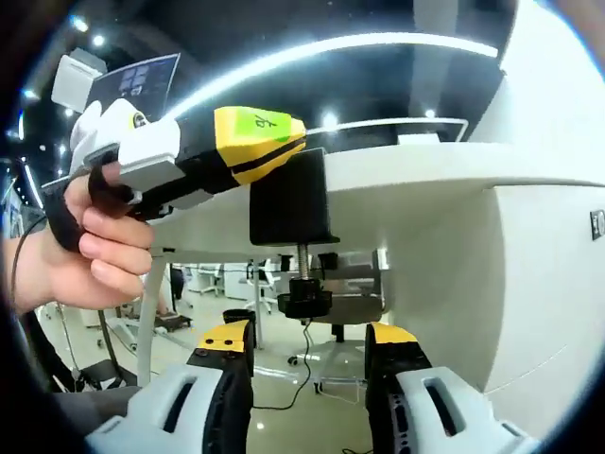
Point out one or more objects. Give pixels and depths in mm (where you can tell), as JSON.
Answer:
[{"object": "cable", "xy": [304, 364]}, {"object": "black clamp fixture", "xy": [288, 199], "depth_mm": 115}, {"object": "black knob", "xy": [304, 298], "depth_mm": 121}, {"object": "side panel", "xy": [529, 284]}, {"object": "white desk", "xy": [425, 176], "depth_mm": 96}]

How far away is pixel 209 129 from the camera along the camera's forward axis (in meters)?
0.08

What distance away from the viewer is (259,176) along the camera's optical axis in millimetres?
118

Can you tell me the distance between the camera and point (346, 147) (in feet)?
11.31

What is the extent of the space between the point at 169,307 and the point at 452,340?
7.036ft

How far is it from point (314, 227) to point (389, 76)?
2.95 meters

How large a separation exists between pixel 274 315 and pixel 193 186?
2.22 metres

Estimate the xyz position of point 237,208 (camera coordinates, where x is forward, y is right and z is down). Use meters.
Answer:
(0.138, -0.054, -0.014)

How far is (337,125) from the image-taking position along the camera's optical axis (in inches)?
117.55

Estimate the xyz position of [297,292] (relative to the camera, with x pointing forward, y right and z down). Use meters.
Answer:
(0.123, -0.009, 0.041)

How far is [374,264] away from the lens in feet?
3.97

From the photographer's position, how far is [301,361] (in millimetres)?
1048

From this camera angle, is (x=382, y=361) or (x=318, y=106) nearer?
(x=382, y=361)

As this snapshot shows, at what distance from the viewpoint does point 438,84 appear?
1873 millimetres

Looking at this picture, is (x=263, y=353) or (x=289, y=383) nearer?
(x=289, y=383)

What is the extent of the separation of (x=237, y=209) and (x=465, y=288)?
203 millimetres

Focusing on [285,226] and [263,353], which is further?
[263,353]

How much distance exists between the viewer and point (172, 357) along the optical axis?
0.88 meters
